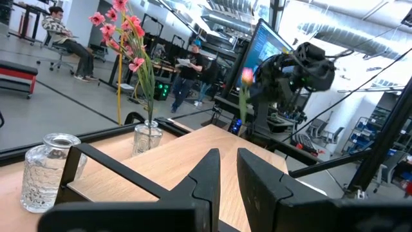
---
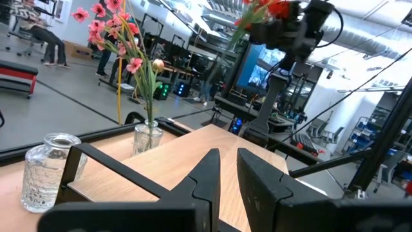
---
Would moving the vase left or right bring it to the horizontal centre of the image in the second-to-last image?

Right

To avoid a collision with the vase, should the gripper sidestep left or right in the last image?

Right

